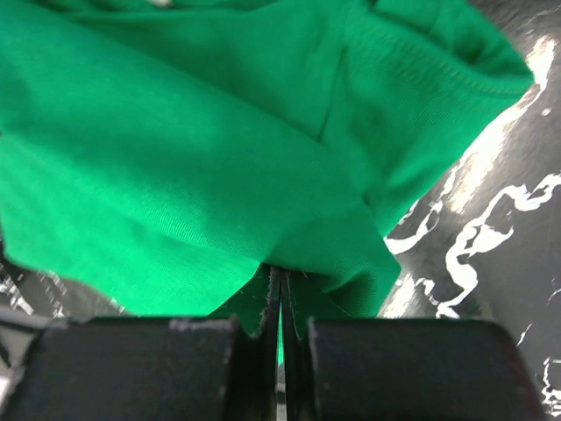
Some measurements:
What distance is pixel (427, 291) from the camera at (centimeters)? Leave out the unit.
20.7
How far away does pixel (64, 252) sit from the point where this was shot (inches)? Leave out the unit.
8.4
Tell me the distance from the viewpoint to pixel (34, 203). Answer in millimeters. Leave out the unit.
189
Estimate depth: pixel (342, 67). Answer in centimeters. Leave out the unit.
12.7
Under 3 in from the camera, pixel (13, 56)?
no
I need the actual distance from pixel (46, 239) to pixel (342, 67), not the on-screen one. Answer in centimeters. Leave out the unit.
19.9
